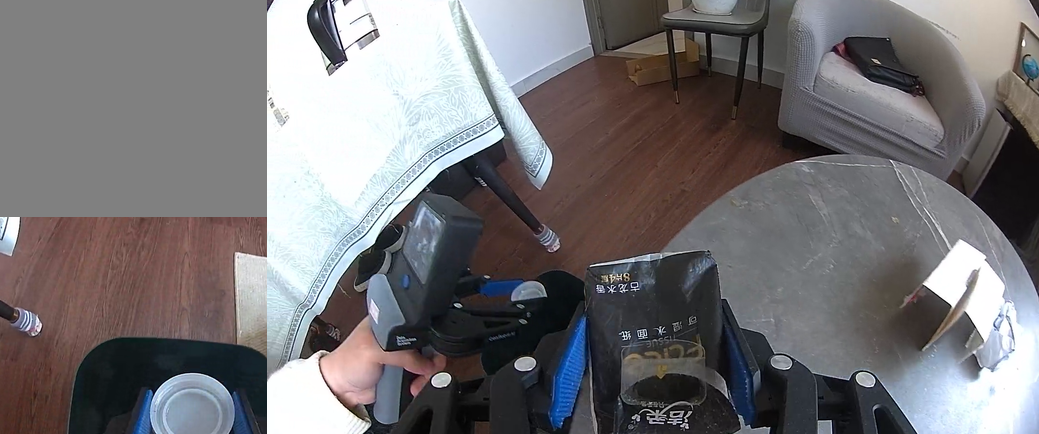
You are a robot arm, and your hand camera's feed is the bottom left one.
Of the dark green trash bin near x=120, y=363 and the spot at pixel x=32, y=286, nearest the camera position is the dark green trash bin near x=120, y=363.
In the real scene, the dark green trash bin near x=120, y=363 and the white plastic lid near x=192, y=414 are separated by eighteen centimetres, point to point.
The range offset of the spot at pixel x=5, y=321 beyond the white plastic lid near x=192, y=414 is fifty-three centimetres.
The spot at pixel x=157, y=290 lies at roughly sixty-one centimetres from the camera.
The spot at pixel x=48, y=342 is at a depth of fifty-nine centimetres.
